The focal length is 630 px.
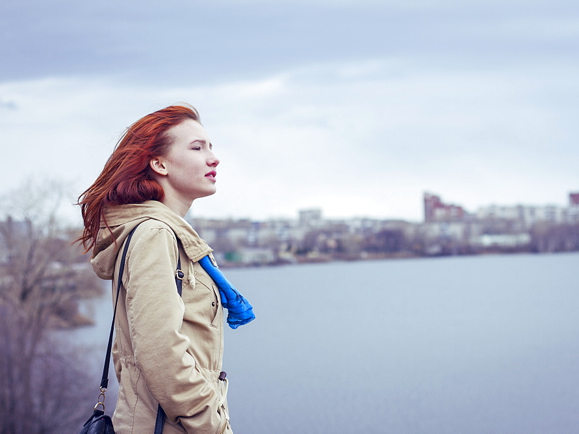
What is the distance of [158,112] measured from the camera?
1700 mm

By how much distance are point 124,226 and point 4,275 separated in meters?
25.1

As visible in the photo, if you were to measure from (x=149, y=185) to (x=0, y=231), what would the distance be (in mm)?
25880

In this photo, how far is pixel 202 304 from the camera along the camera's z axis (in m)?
1.54

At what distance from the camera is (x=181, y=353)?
1.38 metres

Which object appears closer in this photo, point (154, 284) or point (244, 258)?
point (154, 284)

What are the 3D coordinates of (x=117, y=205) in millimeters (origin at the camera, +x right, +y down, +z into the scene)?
(-431, -28, 1576)

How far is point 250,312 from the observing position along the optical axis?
1.72 metres

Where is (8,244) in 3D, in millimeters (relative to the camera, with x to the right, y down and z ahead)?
(-11014, 1083, 24734)

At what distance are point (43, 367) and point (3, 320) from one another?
7.37 feet

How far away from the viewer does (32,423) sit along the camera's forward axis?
19066mm

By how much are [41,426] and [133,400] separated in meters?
19.9

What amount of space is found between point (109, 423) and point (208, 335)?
30 centimetres

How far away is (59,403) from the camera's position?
1948cm

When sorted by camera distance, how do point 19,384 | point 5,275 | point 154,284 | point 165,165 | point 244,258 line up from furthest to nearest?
1. point 244,258
2. point 5,275
3. point 19,384
4. point 165,165
5. point 154,284

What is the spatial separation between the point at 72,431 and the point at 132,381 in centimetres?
1959

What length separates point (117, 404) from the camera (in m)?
1.56

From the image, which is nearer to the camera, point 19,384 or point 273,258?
point 19,384

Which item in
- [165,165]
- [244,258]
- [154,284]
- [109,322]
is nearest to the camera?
[154,284]

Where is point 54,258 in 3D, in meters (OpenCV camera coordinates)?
(-9.32, 1.66, 25.03)

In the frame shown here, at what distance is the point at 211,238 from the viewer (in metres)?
55.2

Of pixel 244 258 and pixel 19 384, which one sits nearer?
pixel 19 384

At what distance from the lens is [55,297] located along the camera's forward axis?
80.2 feet
